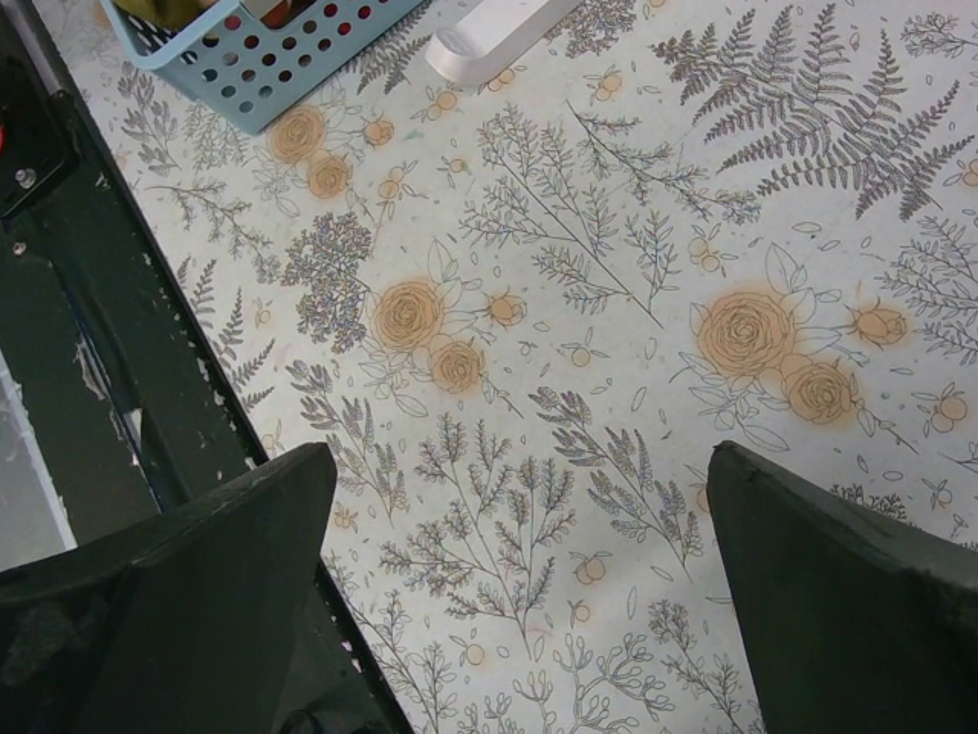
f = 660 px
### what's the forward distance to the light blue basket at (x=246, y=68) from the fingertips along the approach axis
About 0.282 metres.

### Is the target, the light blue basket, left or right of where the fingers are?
Left, no doubt.

